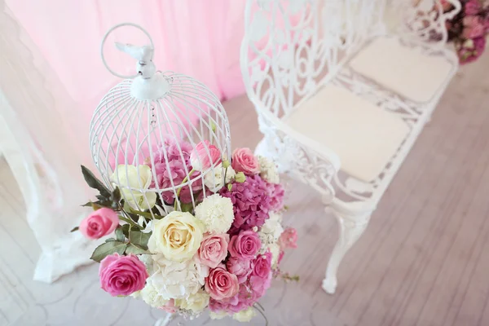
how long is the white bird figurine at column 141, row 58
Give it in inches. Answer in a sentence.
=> At full length, the white bird figurine at column 141, row 58 measures close to 3in.
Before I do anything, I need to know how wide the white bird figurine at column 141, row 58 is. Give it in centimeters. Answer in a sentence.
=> Width-wise, the white bird figurine at column 141, row 58 comes in at 4cm.
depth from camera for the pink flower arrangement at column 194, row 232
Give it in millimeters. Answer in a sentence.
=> In this image, the depth of the pink flower arrangement at column 194, row 232 is roughly 828mm.
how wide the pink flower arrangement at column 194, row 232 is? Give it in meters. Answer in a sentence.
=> Side to side, the width of the pink flower arrangement at column 194, row 232 is about 0.32m.
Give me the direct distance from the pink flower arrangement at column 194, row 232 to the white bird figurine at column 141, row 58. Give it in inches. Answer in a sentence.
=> The estimated distance from the white bird figurine at column 141, row 58 to the pink flower arrangement at column 194, row 232 is 11in.
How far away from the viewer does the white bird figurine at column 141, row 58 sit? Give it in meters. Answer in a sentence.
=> The depth of the white bird figurine at column 141, row 58 is 0.78m.
